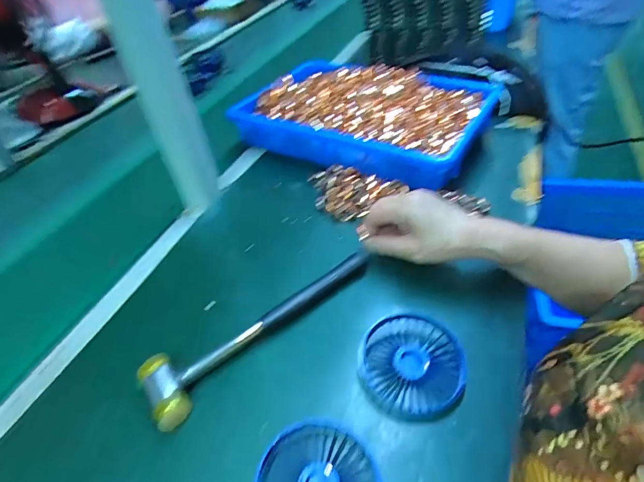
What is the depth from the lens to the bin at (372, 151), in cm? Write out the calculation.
Edge pixels: (238, 102), (476, 139)
True size parallel to the image plane ≈ 38.9 cm
Size in pixels = √((476 - 238)² + (139 - 102)²) = 241 px
Focal length ≈ 380 px
Distance = focal length × true size / size in pixels = 380 × 38.9 / 241 = 61.3 cm
